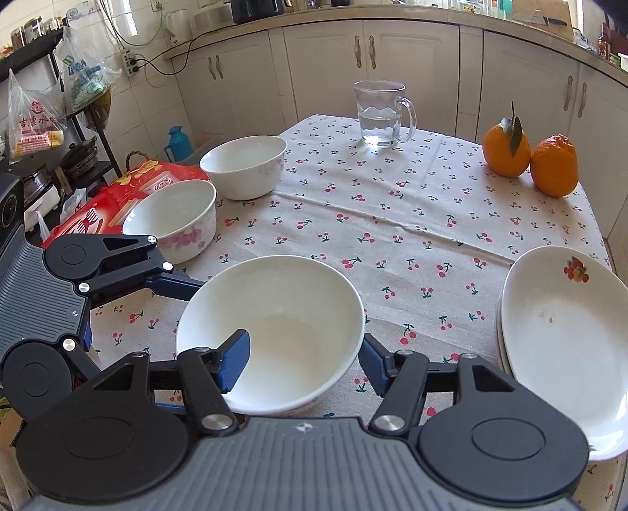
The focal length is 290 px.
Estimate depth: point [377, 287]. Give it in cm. 23.7 centimetres
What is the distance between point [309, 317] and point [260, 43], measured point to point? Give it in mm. 1398 millimetres
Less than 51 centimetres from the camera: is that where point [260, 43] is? No
